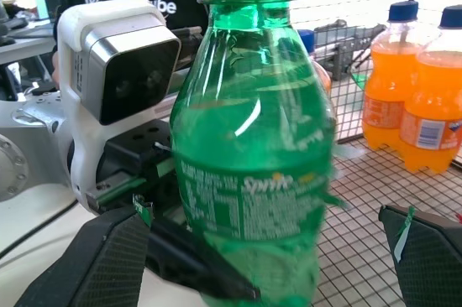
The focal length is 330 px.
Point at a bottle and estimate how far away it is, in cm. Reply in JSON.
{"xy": [252, 184], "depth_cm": 11.5}
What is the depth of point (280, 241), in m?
0.129
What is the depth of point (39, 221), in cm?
35.9
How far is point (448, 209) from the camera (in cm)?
31.5
